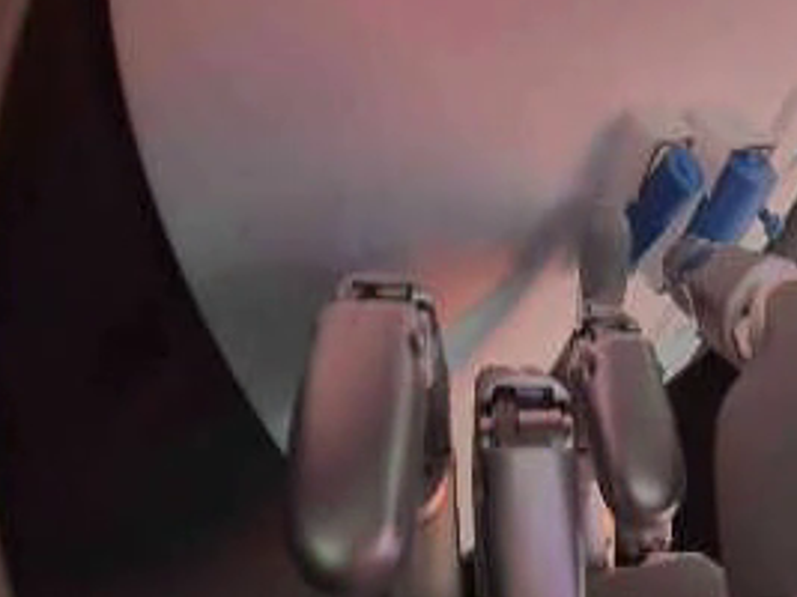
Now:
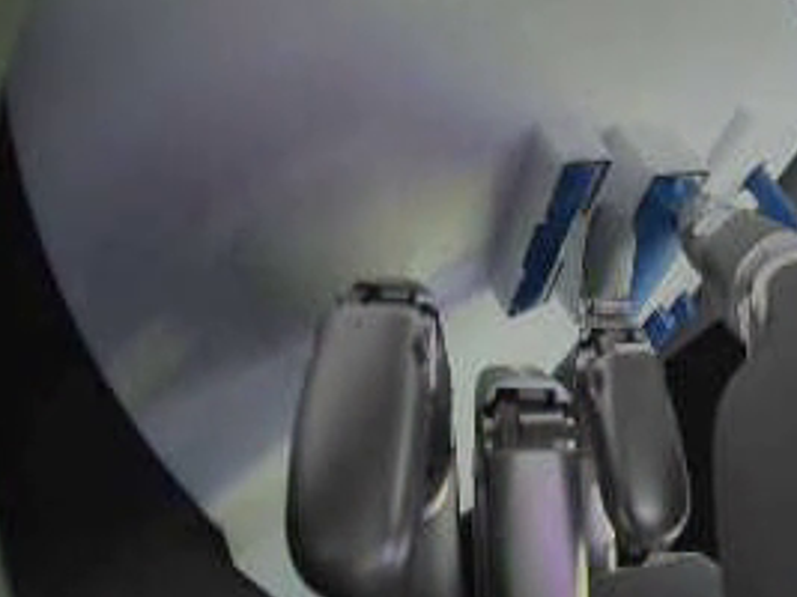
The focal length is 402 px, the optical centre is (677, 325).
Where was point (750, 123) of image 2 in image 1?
out of view
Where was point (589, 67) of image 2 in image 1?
[669, 53]
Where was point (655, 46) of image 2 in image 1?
[724, 29]
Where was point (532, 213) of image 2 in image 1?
[624, 192]
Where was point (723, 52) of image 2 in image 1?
[782, 30]
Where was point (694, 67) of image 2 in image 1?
[757, 46]
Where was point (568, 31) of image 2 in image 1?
[653, 21]
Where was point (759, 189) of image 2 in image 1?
out of view
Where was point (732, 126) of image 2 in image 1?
[790, 100]
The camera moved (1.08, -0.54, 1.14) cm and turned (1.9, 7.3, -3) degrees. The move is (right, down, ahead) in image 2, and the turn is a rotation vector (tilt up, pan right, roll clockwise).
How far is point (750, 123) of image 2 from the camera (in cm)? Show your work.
In image 1: out of view, so can't triangulate
Estimated depth ≈ 20.3 cm
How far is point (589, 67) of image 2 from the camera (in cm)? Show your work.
In image 1: (669, 53)
Lens distortion: too large to triangulate
Estimated depth ≈ 9.9 cm
